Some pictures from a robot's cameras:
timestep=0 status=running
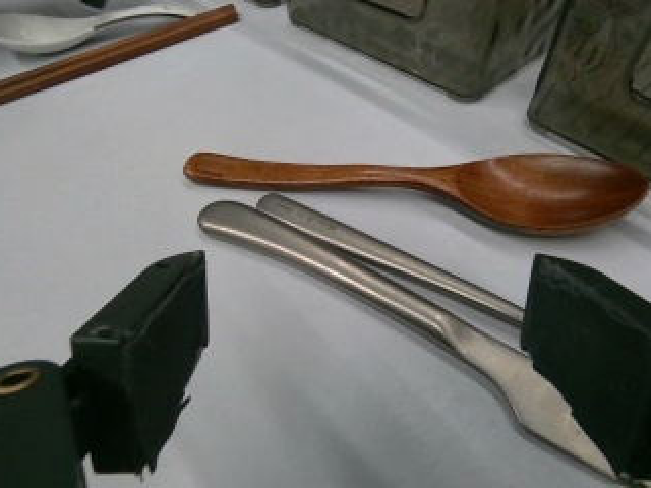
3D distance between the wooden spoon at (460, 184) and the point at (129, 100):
0.191 metres
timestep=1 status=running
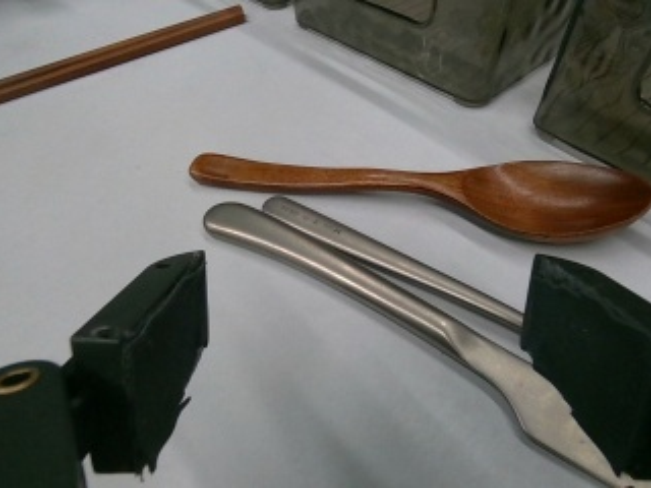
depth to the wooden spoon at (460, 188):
0.174 metres
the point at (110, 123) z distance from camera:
0.237 metres
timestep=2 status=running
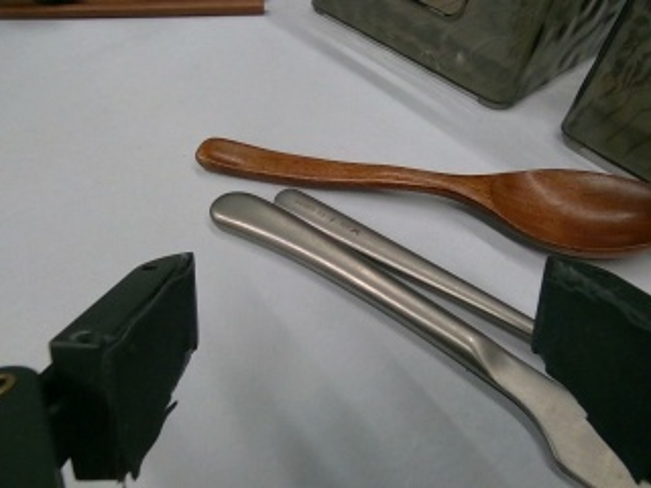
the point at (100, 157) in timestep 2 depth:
0.192 metres
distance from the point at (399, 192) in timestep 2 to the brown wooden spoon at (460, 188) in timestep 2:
0.024 metres
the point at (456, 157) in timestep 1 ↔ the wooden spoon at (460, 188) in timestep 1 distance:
0.032 metres
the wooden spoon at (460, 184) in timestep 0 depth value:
0.173 metres
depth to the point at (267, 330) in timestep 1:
0.151 metres
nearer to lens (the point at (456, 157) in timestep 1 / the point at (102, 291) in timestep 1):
the point at (102, 291) in timestep 1
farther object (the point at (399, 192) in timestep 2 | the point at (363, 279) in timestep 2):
the point at (399, 192) in timestep 2
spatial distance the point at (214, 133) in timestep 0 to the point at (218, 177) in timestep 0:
0.041 metres
